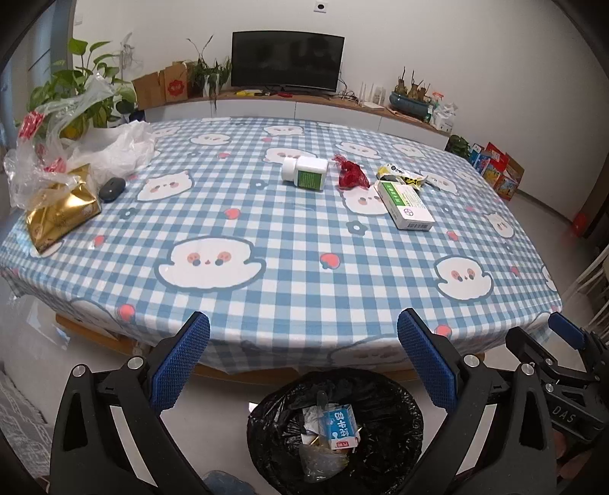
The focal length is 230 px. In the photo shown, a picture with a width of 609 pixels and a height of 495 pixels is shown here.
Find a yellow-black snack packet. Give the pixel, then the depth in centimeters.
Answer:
(400,175), 41.7 centimeters

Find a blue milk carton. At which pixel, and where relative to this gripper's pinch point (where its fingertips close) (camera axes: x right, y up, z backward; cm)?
(341, 423), offset (8.8, -35.1, -28.0)

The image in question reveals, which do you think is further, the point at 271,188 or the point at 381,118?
the point at 381,118

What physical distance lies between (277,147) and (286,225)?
0.24 m

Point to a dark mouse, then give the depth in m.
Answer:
(112, 189), 0.293 m

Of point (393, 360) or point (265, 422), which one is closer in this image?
point (393, 360)

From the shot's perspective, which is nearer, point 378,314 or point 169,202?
point 378,314

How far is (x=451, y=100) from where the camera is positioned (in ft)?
4.27

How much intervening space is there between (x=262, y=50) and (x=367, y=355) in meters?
1.67

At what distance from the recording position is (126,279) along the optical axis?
0.21 metres

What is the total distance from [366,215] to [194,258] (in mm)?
238

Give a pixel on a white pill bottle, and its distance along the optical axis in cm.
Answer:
(305, 172), 33.2 cm

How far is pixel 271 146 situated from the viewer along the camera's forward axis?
455 millimetres

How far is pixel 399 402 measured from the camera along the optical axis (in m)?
0.33

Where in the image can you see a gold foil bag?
(61, 213)

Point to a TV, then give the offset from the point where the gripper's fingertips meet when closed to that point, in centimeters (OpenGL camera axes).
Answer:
(287, 63), offset (-9.5, 124.7, -103.5)

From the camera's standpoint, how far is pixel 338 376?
36.2 centimetres

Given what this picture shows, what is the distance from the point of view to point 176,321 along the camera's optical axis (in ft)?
0.64

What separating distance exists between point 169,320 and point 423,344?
0.21 meters

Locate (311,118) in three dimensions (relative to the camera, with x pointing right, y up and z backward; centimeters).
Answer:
(5.8, 85.0, -134.8)

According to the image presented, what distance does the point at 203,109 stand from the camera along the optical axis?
1.27 m

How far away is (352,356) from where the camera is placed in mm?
222

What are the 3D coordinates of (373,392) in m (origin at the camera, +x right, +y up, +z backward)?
(0.137, -0.273, -0.375)
